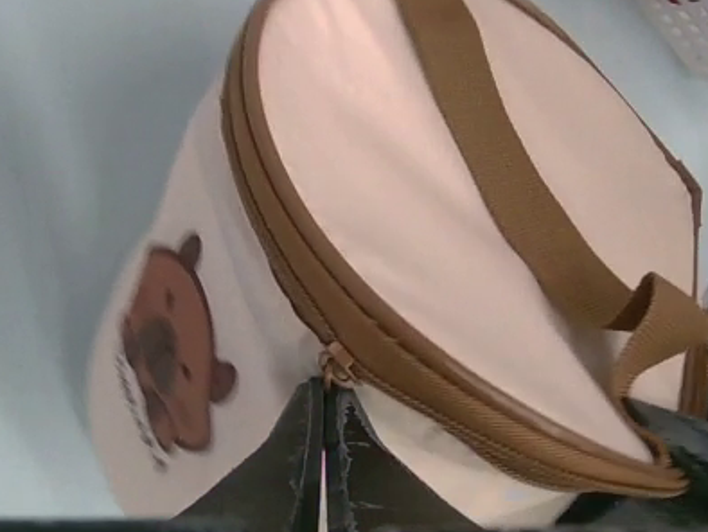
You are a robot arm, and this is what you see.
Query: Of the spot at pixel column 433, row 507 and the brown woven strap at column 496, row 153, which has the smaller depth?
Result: The spot at pixel column 433, row 507, by the look of it.
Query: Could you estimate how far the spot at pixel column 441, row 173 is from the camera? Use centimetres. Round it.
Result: About 19 cm from the camera.
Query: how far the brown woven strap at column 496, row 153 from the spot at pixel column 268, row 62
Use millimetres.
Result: About 68 mm.
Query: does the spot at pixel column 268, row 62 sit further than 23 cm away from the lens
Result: no
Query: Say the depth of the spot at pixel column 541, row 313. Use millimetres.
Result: Roughly 180 mm.
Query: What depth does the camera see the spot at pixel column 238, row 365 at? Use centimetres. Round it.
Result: It's roughly 19 cm from the lens.
